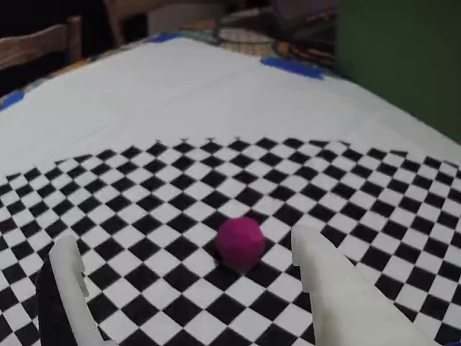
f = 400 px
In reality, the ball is 3 centimetres wide.
